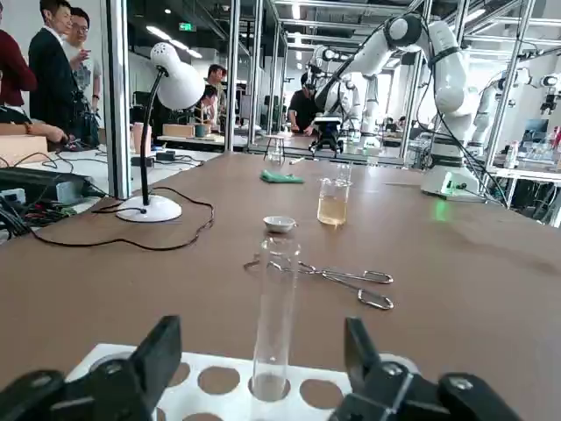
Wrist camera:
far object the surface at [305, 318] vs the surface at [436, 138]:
The surface at [436, 138].
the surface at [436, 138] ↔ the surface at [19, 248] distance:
126.8 centimetres.
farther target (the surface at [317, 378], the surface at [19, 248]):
The surface at [19, 248].
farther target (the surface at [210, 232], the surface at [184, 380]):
The surface at [210, 232].
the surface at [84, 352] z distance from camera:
32.9 centimetres.
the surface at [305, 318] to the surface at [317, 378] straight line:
22.7 centimetres.
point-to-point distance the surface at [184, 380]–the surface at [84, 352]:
20.6 centimetres.
